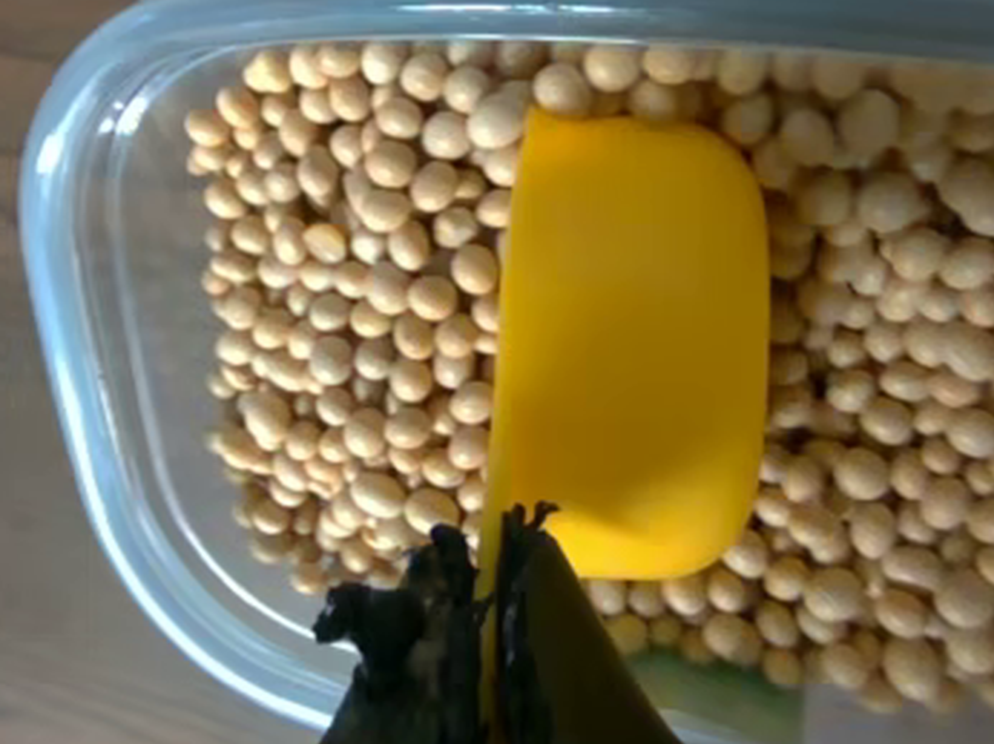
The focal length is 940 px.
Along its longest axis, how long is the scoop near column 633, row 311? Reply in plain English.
The longest measurement of the scoop near column 633, row 311 is around 55 mm.

